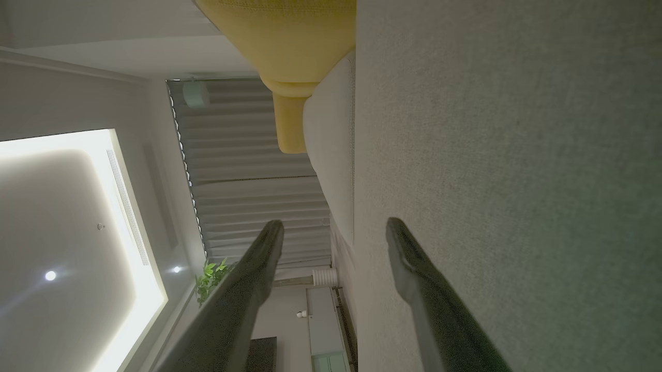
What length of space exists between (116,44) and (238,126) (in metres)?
1.988

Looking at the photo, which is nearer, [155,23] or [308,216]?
[155,23]

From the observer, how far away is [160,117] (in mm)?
3363

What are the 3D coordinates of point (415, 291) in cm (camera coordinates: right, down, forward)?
(2.5, 2.5, 7.6)

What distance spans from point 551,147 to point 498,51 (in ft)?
0.174

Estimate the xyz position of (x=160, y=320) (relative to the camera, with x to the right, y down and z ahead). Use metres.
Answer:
(-2.125, 1.419, 3.113)

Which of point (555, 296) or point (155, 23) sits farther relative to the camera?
point (155, 23)

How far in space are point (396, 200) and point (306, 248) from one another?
4179 millimetres

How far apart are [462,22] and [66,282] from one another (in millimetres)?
2933

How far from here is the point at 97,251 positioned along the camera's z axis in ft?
7.483

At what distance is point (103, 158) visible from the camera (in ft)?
7.926

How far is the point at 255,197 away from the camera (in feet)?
12.897

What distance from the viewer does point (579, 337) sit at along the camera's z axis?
0.318 feet

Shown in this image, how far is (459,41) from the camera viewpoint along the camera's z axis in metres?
0.140

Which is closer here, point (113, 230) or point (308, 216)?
point (113, 230)

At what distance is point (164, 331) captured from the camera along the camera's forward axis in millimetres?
3132

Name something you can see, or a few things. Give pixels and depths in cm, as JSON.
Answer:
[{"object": "ceiling panel", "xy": [66, 232], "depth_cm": 198.7}]

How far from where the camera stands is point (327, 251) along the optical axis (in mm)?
4410
